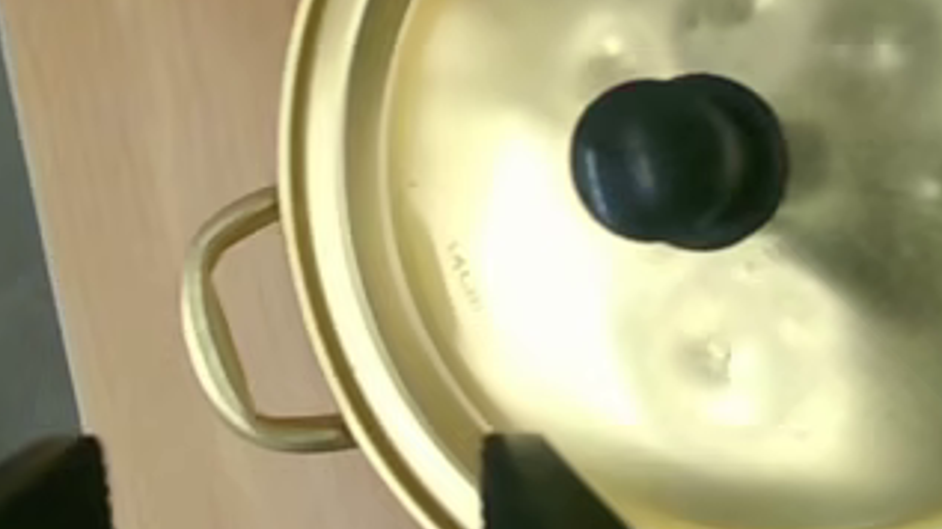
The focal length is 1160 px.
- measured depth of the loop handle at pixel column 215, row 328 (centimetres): 22.8
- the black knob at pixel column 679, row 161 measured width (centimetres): 3.4
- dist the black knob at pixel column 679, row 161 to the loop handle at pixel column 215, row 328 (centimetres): 10.6
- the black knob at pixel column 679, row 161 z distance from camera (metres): 0.161
